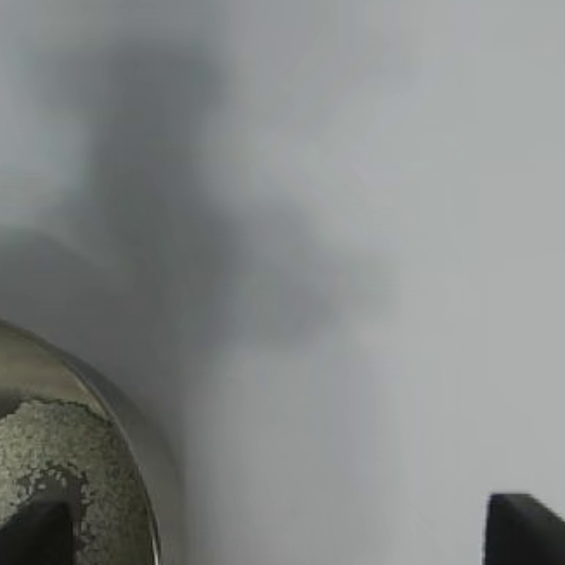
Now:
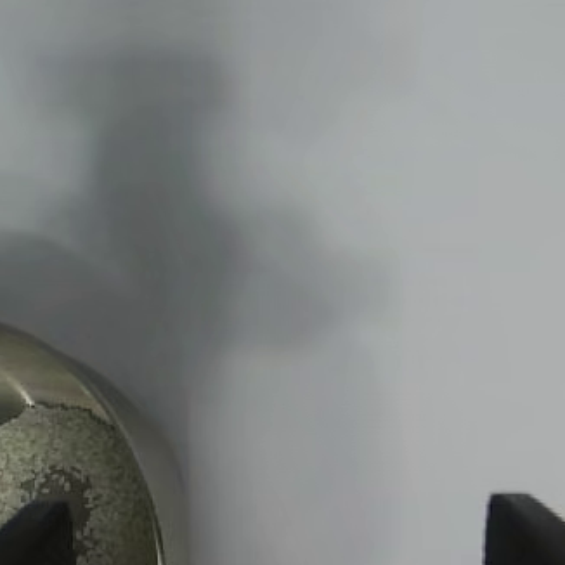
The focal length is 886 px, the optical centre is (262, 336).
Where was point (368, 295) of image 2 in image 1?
[364, 292]
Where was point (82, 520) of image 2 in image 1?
[79, 516]
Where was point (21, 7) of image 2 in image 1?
[17, 2]
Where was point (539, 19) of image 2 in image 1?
[536, 17]
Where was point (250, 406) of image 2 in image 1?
[246, 402]
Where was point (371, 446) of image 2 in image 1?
[367, 442]
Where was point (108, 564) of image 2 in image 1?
[104, 559]
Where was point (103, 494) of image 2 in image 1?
[99, 490]
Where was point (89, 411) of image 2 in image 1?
[85, 407]
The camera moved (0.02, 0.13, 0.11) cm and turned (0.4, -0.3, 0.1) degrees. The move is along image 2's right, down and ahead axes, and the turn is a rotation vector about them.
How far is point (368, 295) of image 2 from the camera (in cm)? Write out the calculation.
Same point in image 1: (364, 292)
Lens distortion: small
With the camera's turn undone = (364, 292) rotated by (-0.4, 0.3, -0.1) degrees = (369, 298)
Shift in y = 298 - 295 = 3 px, too small to triangulate
Estimated depth ≈ 42.5 cm
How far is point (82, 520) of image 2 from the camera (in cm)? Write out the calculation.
Same point in image 1: (79, 516)
Lens distortion: small
With the camera's turn undone = (79, 516) rotated by (-0.4, 0.3, -0.1) degrees = (84, 523)
Shift in y = 523 - 520 = 3 px, too small to triangulate
Estimated depth ≈ 45.6 cm
